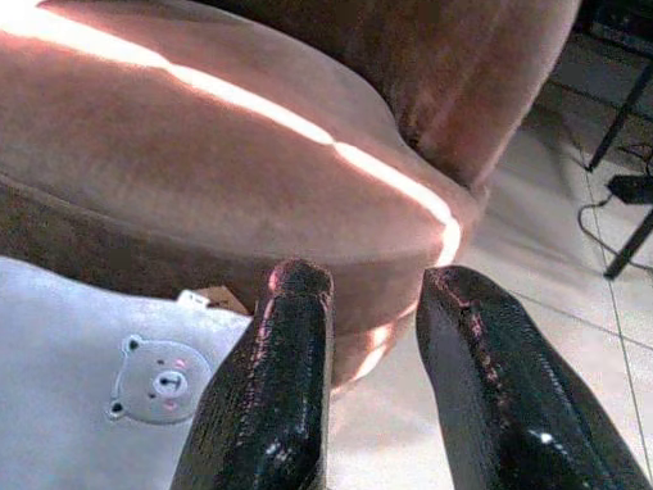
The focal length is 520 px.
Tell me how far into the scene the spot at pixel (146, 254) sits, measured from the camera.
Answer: 0.47 m
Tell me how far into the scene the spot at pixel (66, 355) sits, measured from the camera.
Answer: 0.44 m
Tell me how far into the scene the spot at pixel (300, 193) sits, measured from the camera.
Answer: 0.50 m
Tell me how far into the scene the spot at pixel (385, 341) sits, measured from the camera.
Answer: 0.71 m
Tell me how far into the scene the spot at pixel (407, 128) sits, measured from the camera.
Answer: 0.66 m
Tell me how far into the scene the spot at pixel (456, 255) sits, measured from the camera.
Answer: 0.63 m
